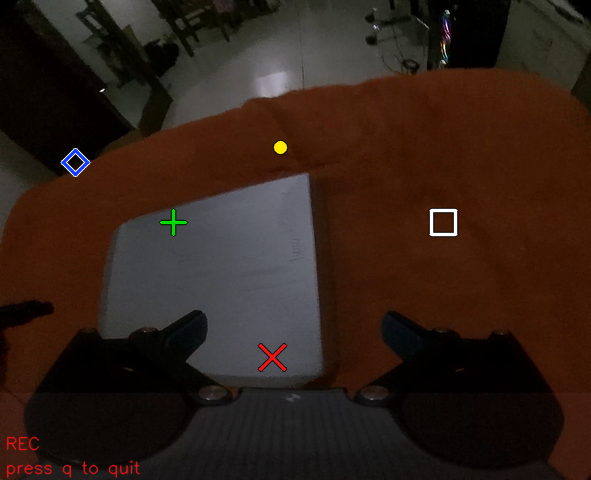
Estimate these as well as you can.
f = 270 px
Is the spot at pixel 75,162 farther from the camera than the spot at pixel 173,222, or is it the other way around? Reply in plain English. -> Of the spot at pixel 75,162 and the spot at pixel 173,222, the one farther from the camera is the spot at pixel 75,162.
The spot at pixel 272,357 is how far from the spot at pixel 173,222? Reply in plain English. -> As the crow flies, the spot at pixel 173,222 to the spot at pixel 272,357 is 26.0 cm.
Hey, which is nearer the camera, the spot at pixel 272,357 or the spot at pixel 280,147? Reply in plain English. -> In the depth comparison of the spot at pixel 272,357 and the spot at pixel 280,147, the closer one is the spot at pixel 272,357.
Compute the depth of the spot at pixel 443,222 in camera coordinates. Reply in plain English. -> In camera coordinates, the spot at pixel 443,222 has a depth of 30.9 cm.
